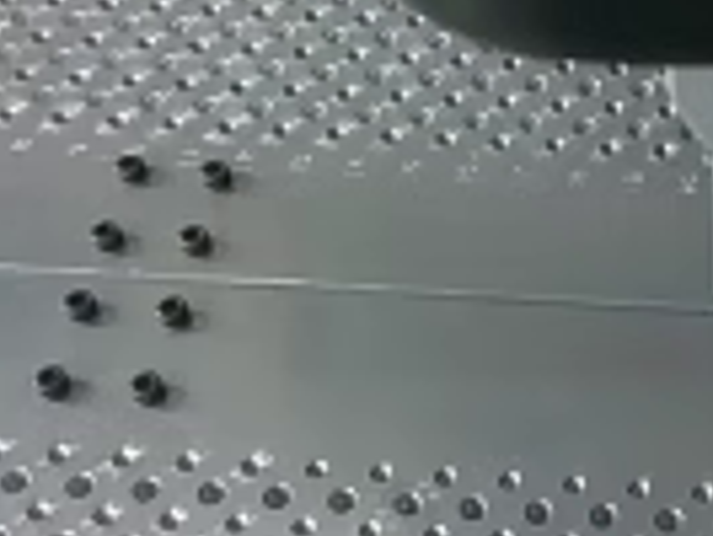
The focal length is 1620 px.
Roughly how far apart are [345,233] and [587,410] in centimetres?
11.1

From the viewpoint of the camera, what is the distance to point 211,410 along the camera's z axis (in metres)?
0.54

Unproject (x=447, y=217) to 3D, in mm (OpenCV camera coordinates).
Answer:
(31, -18, 571)

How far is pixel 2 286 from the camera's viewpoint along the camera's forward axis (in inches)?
22.70

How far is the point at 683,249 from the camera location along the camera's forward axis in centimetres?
54.9

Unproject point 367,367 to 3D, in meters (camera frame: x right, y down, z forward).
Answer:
(0.004, 0.032, 0.537)

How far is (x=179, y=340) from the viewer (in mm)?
553

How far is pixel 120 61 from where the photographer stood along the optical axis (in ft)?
2.09

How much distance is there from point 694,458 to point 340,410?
0.11m

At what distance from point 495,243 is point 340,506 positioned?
0.359ft

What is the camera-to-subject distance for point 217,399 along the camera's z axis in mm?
538

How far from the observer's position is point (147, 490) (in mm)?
521

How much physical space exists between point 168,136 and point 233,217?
48 mm

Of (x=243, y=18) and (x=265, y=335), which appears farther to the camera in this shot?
(x=243, y=18)

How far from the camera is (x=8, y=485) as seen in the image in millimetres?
530

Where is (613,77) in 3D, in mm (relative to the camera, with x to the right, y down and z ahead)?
(95, -71, 602)

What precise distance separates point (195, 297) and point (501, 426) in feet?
0.38

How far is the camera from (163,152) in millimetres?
606

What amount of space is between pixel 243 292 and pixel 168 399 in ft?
0.15
